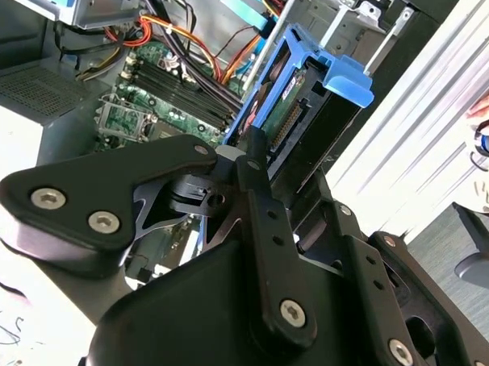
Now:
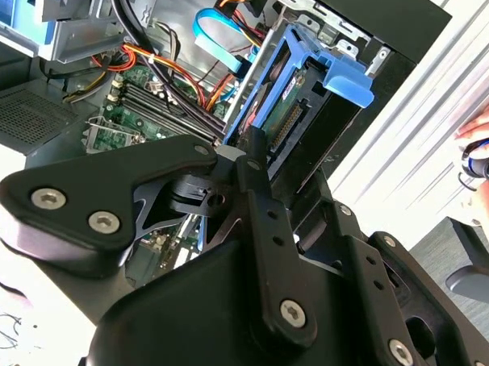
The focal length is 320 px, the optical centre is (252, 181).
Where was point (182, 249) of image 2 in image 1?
[193, 232]
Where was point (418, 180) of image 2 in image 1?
[429, 161]
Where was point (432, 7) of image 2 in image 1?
out of view
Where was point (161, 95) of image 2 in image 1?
[175, 72]
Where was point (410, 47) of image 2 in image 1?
[436, 3]
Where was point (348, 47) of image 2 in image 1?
[371, 10]
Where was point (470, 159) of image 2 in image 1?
[484, 136]
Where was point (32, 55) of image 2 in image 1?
[54, 18]
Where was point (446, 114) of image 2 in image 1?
[459, 93]
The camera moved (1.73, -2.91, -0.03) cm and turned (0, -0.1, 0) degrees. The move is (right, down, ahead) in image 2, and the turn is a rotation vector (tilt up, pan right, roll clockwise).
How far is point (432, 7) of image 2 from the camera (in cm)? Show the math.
In image 1: out of view, so can't triangulate
Depth ≈ 21.1 cm
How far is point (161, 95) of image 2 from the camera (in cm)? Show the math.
In image 1: (175, 72)
Lens distortion: small
Without the rotation = (175, 72) rotated by (0, 0.1, 0) degrees = (176, 72)
Disparity in y = 72 - 95 = -23 px
Pixels from centre = 72 - 181 = -109 px
Depth = (focal length · move down - pixels from centre · move ahead) / disparity = (320 · (-2.91) - (-109) · (-0.03)) / (-23) = (-931.2 - 3.27) / (-23) = -934.47 / (-23) = 40.6 cm
